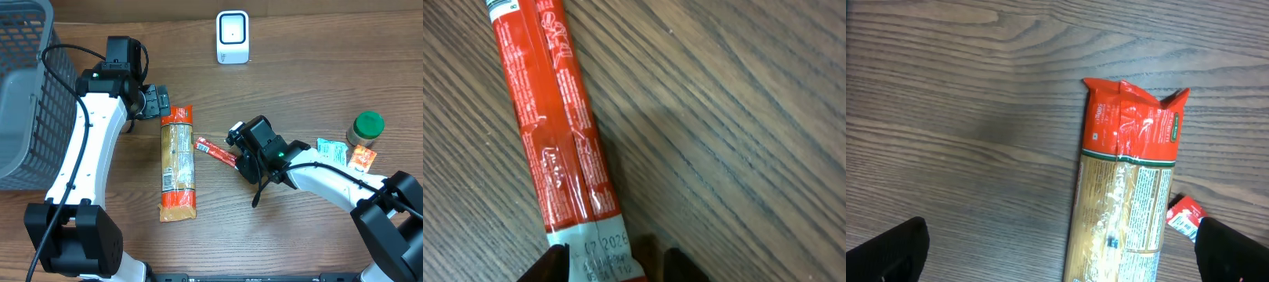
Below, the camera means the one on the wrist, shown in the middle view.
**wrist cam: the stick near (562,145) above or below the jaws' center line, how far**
Around 2.8 centimeters up, I think.

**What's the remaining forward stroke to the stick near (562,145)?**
2.9 centimeters forward.

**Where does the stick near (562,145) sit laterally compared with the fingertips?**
2.1 centimeters left, roughly.

